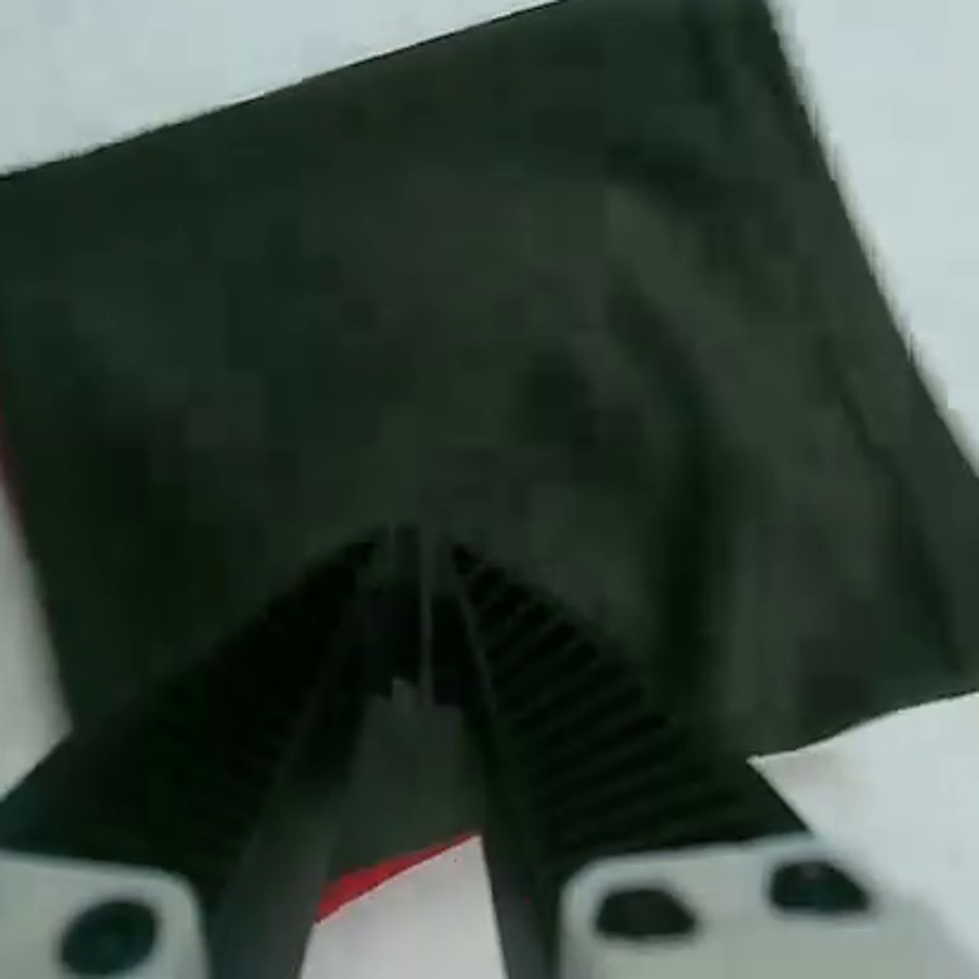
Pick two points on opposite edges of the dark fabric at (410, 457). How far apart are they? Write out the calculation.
Physical span ≈ 19.5 cm
Opposite edges: (37, 574), (885, 309)
Span in pixels = sqrt((885 - 37)^2 + (574 - 309)^2) = 888 px
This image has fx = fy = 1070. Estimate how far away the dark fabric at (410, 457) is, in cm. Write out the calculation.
Distance from the camera = focal length * physical span / span in pixels = 1070 * 19.5 / 888 = 23.5 cm
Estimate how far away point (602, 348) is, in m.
0.23
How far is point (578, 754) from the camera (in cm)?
9.5
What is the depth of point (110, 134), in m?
0.25
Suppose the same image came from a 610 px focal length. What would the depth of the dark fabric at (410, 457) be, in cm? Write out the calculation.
Distance from the camera = focal length * physical span / span in pixels = 610 * 19.5 / 888 = 13.4 cm
